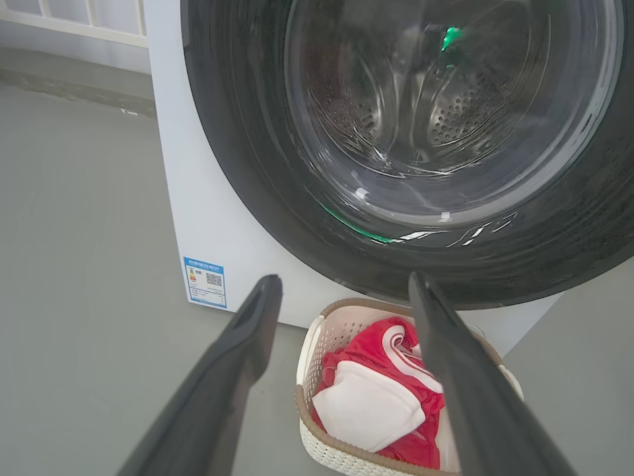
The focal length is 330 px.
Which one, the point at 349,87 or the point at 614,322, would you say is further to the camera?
the point at 614,322

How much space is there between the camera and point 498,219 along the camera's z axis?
1.199ft

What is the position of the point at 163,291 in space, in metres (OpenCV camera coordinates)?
(-0.298, 0.104, 0.650)

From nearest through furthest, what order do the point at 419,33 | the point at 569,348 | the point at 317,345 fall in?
the point at 419,33 → the point at 317,345 → the point at 569,348

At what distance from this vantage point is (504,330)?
0.510m

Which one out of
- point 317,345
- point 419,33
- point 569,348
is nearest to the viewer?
point 419,33

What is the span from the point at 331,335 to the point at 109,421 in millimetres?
336

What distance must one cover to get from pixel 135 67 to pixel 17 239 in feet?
2.420

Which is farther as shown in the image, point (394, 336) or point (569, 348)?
point (569, 348)

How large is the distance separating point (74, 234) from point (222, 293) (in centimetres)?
39.6

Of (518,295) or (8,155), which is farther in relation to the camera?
(8,155)

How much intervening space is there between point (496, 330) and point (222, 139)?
0.508 m

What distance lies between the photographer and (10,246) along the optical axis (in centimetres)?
67.4

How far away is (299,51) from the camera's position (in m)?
0.340

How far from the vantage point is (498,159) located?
0.361m

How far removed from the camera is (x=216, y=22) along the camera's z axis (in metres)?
0.299

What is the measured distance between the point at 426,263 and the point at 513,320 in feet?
0.725

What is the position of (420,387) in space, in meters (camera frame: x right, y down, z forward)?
(0.144, 0.208, 0.438)

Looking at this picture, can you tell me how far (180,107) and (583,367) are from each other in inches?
34.96

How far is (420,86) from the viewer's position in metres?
0.349

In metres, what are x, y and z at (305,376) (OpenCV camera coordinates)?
(-0.014, 0.179, 0.420)

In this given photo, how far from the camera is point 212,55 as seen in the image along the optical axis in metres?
0.315

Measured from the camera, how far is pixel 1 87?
1.133m
